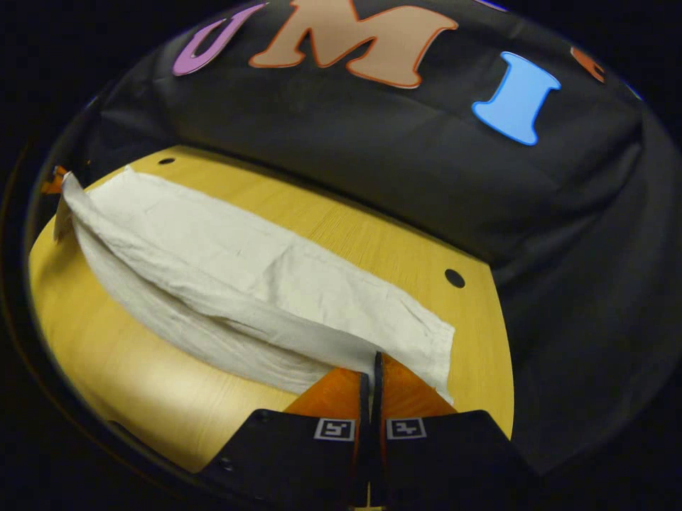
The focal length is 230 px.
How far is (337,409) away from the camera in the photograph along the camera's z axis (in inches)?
3.11

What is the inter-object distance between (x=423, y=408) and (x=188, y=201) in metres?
0.458

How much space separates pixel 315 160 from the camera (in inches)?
16.99

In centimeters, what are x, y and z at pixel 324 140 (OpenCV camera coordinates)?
(-3.9, -25.4, 39.5)

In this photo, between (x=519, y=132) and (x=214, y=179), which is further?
(x=214, y=179)

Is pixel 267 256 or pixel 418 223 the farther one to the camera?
pixel 418 223

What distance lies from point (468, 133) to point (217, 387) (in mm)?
571

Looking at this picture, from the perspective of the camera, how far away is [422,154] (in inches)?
14.73

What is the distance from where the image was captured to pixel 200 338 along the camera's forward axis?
0.610 ft

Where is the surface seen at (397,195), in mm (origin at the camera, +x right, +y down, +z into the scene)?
(116, -144, 452)

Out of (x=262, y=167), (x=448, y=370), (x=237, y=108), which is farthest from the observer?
(x=262, y=167)

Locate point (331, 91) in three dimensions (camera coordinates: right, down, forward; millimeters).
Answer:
(-31, -345, 317)

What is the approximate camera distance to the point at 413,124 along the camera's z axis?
13.27 inches

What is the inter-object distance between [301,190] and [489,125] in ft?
1.420

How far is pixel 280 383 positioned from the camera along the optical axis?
0.626 feet

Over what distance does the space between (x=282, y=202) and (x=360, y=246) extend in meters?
0.190

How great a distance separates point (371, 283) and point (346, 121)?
0.339 metres

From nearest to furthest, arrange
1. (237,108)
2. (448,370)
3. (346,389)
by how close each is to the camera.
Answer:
(346,389) → (448,370) → (237,108)

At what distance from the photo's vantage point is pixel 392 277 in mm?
383

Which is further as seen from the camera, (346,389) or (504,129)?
(504,129)

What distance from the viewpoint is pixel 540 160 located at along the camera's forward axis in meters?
0.293

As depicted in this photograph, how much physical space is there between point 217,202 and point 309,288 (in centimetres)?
25.0

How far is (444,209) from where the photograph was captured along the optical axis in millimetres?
446
